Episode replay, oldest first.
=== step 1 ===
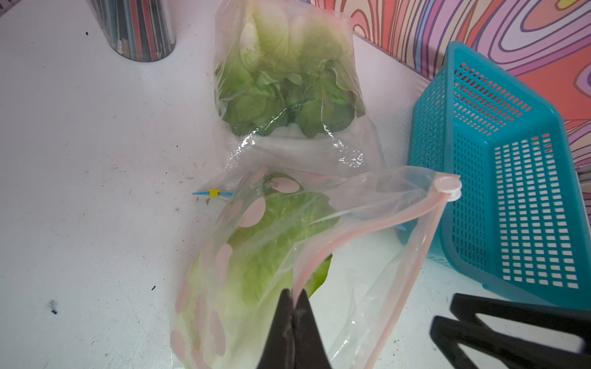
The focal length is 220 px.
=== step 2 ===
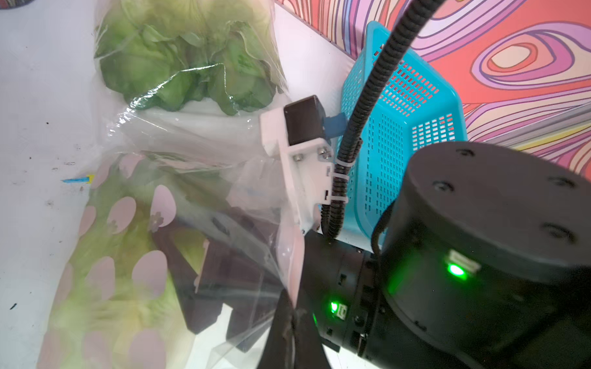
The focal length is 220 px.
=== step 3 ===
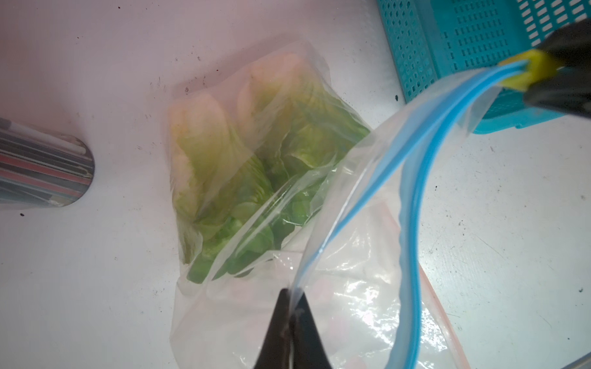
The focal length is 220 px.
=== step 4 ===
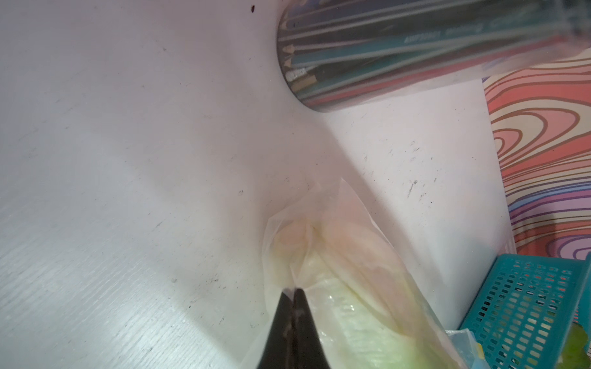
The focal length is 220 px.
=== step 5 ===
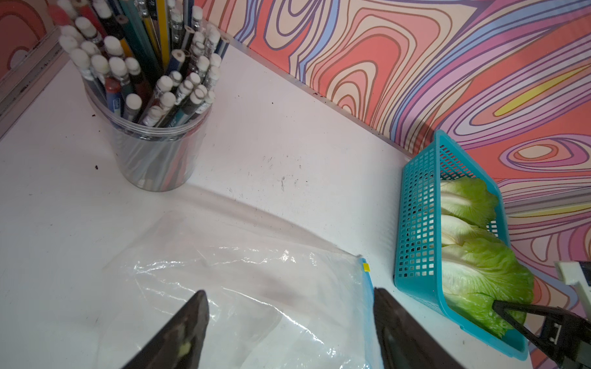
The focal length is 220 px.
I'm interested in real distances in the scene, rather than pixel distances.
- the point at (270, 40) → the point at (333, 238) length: 37 centimetres
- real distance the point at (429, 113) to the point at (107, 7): 57 centimetres
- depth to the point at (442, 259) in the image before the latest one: 33 centimetres
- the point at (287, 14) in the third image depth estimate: 30 centimetres
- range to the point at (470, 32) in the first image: 43 centimetres
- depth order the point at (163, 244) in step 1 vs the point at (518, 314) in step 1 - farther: The point at (163, 244) in step 1
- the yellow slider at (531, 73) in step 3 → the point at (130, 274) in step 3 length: 36 centimetres
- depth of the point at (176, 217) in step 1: 25 centimetres
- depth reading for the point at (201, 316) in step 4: 16 centimetres
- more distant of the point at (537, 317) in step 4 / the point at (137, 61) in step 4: The point at (537, 317) in step 4
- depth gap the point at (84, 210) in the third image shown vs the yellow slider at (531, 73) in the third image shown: 19 centimetres
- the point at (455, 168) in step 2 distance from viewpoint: 9 centimetres
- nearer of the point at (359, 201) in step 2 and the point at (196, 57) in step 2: The point at (196, 57) in step 2
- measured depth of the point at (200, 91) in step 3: 28 centimetres
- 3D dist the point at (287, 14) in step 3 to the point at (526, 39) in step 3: 35 centimetres
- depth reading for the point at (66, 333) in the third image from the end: 25 centimetres
